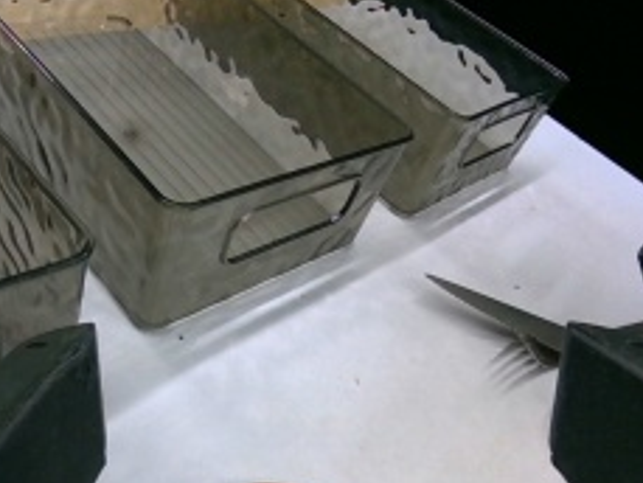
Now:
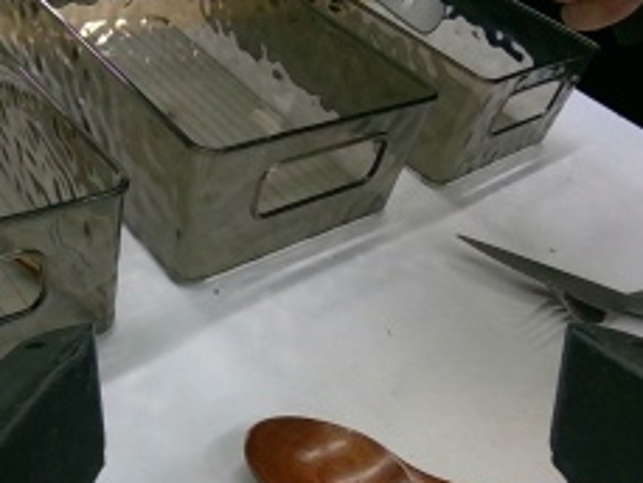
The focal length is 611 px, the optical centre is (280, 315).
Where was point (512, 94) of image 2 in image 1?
[484, 128]
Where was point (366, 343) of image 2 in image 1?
[334, 393]
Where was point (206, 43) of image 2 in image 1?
[170, 50]
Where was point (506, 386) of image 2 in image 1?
[472, 437]
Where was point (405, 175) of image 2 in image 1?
[377, 206]
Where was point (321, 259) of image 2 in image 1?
[289, 299]
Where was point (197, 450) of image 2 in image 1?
out of view
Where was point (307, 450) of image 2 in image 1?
out of view
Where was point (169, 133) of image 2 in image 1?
[137, 182]
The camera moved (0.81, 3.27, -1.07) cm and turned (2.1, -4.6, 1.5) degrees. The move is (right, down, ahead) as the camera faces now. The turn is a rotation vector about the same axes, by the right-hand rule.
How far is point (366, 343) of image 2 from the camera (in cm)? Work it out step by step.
Match in image 1: (334, 393)
Lens distortion: small
Without the rotation = (334, 393) rotated by (-2.1, 4.6, -1.5) degrees = (387, 415)
Shift in y = 415 - 343 = 72 px
Pixels from centre = 415 - 315 = 100 px
Depth = (focal length · move down - pixels from centre · move ahead) / shift = (611 · 3.27 - 100 · (-1.07)) / 72 = (1997.97 - (-107)) / 72 = 2104.97 / 72 = 29.2 cm
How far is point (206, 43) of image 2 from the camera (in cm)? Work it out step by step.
Match in image 1: (170, 50)
Lens distortion: small
Without the rotation = (170, 50) rotated by (-2.1, 4.6, -1.5) degrees = (215, 81)
Shift in y = 81 - 43 = 38 px
Pixels from centre = 81 - 315 = -234 px
Depth = (focal length · move down - pixels from centre · move ahead) / shift = (611 · 3.27 - (-234) · (-1.07)) / 38 = (1997.97 - 250.38) / 38 = 1747.59 / 38 = 46.0 cm
